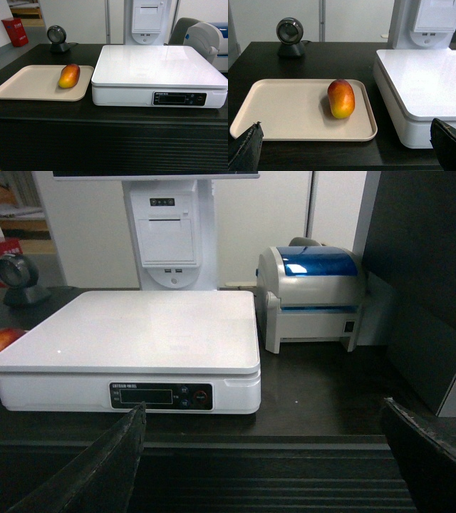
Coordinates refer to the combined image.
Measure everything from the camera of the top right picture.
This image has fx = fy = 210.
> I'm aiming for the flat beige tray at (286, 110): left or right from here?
left
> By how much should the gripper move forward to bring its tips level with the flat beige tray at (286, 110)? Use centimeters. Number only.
31.2
